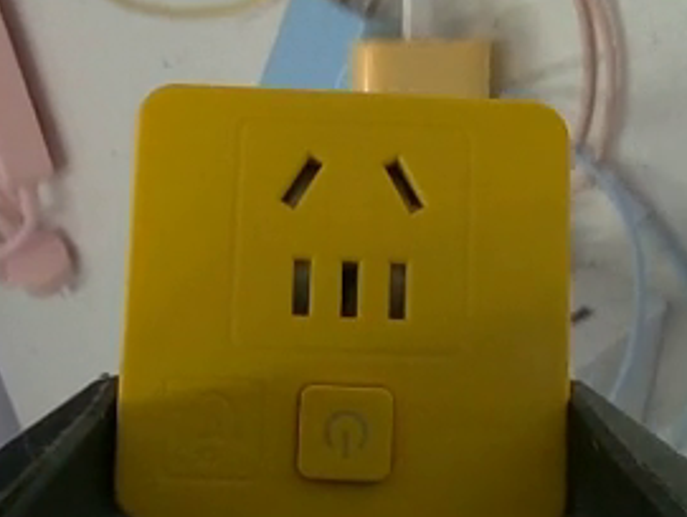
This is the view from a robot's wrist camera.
The z-distance from the camera to point x=366, y=11 is 0.348 metres.
Point x=556, y=297 appears at a camera distance of 0.127 metres.
Point x=366, y=11 and point x=556, y=297 are 0.239 metres apart.
The distance between the lens and point x=449, y=264 is 0.126 metres.
Of point x=29, y=206 and point x=629, y=13, the lower depth value goes to point x=629, y=13.
Point x=510, y=280 lies at roughly 0.127 metres from the camera.
Point x=300, y=158 is at a depth of 0.126 metres.
